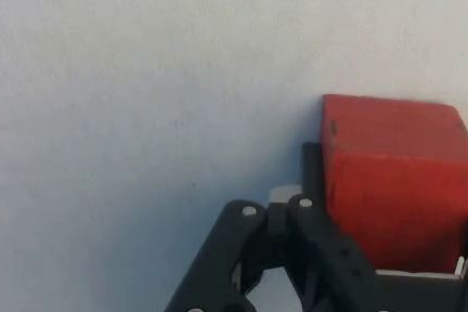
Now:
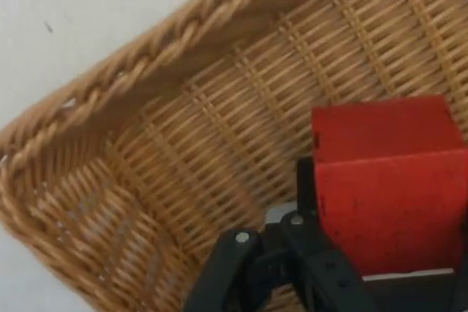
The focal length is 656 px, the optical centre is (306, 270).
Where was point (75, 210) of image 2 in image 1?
out of view
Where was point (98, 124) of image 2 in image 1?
out of view
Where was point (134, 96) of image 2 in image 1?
out of view
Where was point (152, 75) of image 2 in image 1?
out of view
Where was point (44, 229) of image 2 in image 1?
out of view
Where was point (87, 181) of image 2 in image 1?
out of view
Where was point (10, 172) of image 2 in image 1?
out of view
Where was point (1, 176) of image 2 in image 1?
out of view
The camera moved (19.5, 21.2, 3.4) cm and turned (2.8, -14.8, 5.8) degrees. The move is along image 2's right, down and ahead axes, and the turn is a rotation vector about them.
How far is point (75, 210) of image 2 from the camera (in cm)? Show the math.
In image 1: out of view, so can't triangulate
Depth by eye ≈ 30.9 cm
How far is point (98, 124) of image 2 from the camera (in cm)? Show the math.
In image 1: out of view, so can't triangulate
Depth by eye ≈ 28.3 cm
